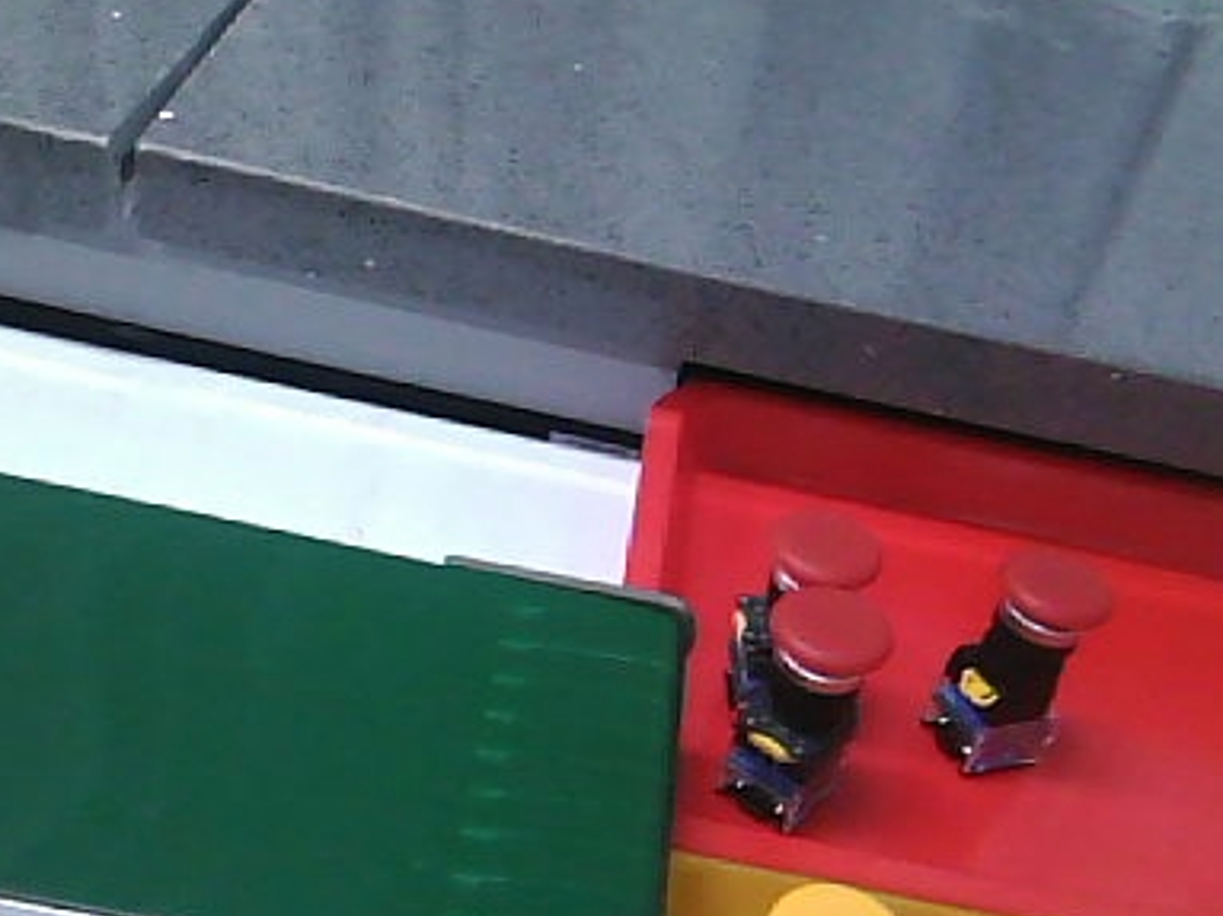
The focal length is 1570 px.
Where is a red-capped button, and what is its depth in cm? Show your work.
Pixel: (825, 547)
Edges: (774, 550), (879, 550)
Size in pixels = 879 − 774 = 105 px
Real size ≈ 3.5 cm
Depth = focal length × real size / size in pixels = 1570 × 3.5 / 105 = 52.3 cm
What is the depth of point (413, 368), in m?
0.65
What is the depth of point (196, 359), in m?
0.66
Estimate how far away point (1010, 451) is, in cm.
63.8
